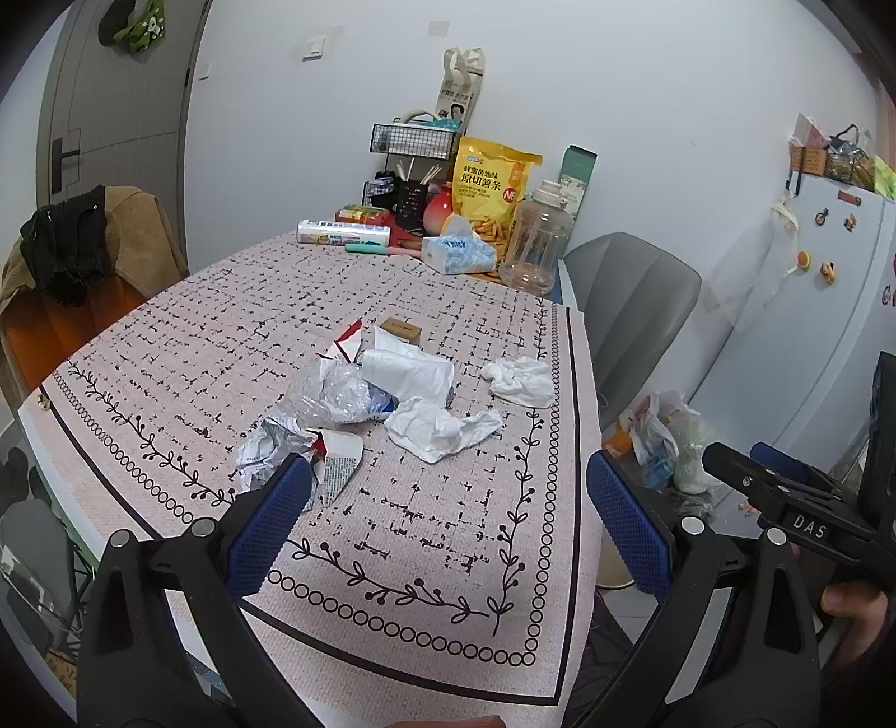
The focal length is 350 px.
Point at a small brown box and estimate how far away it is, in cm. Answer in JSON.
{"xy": [402, 327], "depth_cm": 41.2}
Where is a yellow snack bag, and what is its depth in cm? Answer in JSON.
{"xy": [490, 170], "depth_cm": 73.3}
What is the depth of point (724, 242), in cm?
84.3
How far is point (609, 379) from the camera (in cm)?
86.6
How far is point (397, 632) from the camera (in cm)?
17.1
